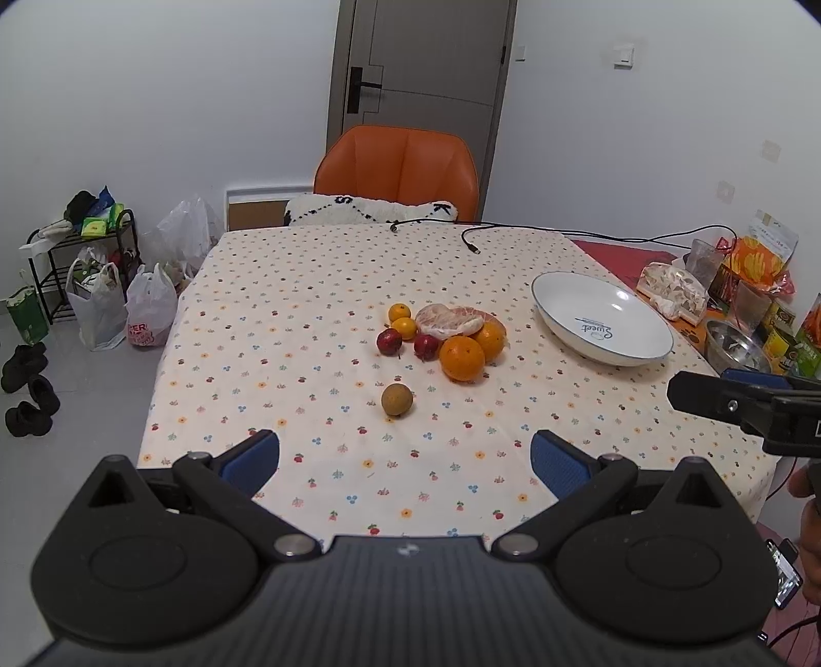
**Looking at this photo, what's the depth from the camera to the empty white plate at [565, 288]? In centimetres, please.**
51.8 cm

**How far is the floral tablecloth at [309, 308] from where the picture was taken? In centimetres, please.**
43.6 cm

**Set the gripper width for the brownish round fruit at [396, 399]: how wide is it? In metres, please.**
0.027 m

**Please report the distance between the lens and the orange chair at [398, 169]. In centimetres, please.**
107.0 cm

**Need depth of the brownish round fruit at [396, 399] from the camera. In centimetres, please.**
31.2 cm

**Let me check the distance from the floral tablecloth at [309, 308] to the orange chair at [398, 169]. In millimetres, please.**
802 mm

